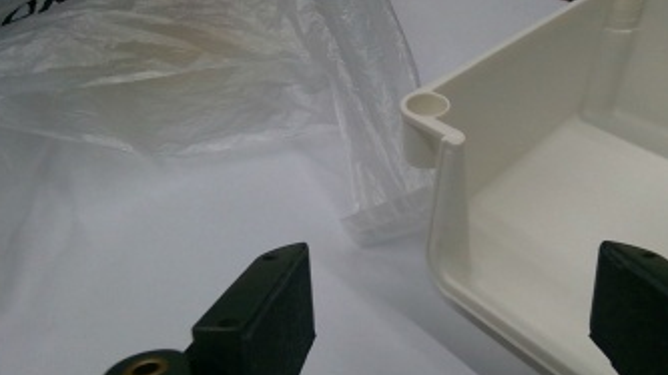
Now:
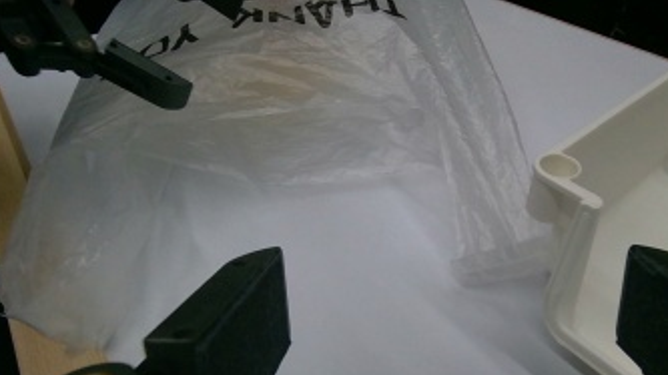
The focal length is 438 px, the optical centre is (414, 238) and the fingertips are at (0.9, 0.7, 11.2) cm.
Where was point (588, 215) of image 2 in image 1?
[452, 153]
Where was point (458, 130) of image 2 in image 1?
[349, 83]
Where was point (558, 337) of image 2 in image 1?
[443, 288]
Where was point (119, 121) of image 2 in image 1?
out of view
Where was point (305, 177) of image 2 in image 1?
[202, 145]
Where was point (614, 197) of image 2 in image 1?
[523, 146]
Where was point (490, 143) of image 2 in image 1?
[387, 96]
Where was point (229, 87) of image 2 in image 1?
[100, 48]
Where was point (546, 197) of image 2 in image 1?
[417, 140]
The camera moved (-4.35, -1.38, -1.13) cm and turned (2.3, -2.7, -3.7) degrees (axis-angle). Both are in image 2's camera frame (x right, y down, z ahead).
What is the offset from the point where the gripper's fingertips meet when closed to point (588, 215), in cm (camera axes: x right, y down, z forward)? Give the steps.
In image 1: (452, 153)
Lens distortion: small
Without the rotation = (452, 153) rotated by (-2.3, 2.7, 3.7) degrees = (477, 174)
Parallax in x = 477 − 588 = -111 px
Pixels from centre = 477 − 414 = 63 px
Depth = (focal length × move right − pixels from centre × move ahead) ÷ parallax = (438 × (-4.35) − 63 × (-1.13)) ÷ (-111) = (-1905.3 − (-71.19)) ÷ (-111) = -1834.11 ÷ (-111) = 16.5 cm
Right of the camera = (x − centre x) × depth ÷ focal length = (588 − 414) × 16.5 ÷ 438 = 6.6 cm
Down from the camera = (y − centre y) × depth ÷ focal length = (215 − 238) × 16.5 ÷ 438 = -0.9 cm
From the fingertips = (right, down, depth) − fingertips = (6.6, -0.9, 16.5) − (0.9, 0.7, 11.2) = (5.7, -1.6, 5.3) cm
If I closed now, would that point be between the fingertips? no
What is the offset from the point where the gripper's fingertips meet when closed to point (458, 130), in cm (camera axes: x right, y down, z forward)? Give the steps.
In image 1: (349, 83)
Lens distortion: small
Without the rotation = (349, 83) rotated by (-2.3, 2.7, 3.7) degrees = (380, 100)
Parallax in x = 380 − 458 = -78 px
Pixels from centre = 380 − 414 = -34 px
Depth = (focal length × move right − pixels from centre × move ahead) ÷ parallax = (438 × (-4.35) − (-34) × (-1.13)) ÷ (-78) = (-1905.3 − 38.42) ÷ (-78) = -1943.72 ÷ (-78) = 24.9 cm
Right of the camera = (x − centre x) × depth ÷ focal length = (458 − 414) × 24.9 ÷ 438 = 2.5 cm
Down from the camera = (y − centre y) × depth ÷ focal length = (130 − 238) × 24.9 ÷ 438 = -6.1 cm
From the fingertips = (right, down, depth) − fingertips = (2.5, -6.1, 24.9) − (0.9, 0.7, 11.2) = (1.6, -6.8, 13.7) cm
If I closed now, would that point be between the fingertips? no
